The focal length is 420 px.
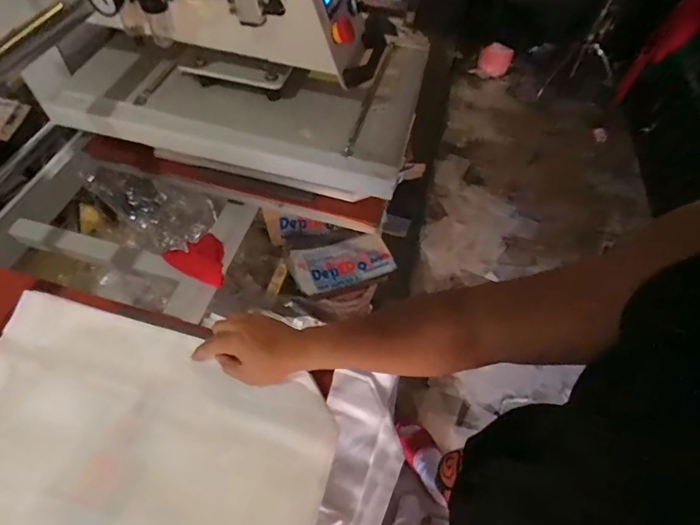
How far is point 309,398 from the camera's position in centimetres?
54.6

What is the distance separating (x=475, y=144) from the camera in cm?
263.6

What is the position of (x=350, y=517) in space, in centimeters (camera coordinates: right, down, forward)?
(0.2, 50.8, 83.2)

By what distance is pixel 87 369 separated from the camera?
552 mm

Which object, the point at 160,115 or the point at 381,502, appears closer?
the point at 160,115

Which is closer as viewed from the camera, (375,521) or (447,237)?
(375,521)

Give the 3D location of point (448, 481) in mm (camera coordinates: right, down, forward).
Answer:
(203, 450, 864)

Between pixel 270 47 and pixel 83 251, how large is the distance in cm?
52.9

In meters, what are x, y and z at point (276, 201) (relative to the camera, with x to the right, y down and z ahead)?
(-0.138, -0.115, 0.773)

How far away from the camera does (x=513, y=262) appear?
6.361 ft

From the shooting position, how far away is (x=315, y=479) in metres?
0.497

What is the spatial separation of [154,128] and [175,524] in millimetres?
579

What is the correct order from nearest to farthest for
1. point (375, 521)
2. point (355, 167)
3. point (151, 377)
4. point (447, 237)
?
point (151, 377) → point (355, 167) → point (375, 521) → point (447, 237)

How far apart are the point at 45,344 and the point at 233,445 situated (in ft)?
0.957

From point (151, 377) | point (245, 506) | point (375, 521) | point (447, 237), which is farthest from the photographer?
point (447, 237)

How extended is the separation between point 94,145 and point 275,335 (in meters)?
0.593

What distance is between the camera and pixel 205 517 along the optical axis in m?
0.476

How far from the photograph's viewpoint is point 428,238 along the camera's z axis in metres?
1.896

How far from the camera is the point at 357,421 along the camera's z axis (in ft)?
3.074

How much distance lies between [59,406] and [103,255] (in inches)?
14.02

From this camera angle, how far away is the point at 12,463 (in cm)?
49.0

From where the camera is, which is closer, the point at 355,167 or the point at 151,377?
the point at 151,377

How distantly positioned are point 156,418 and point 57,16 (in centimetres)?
58.4
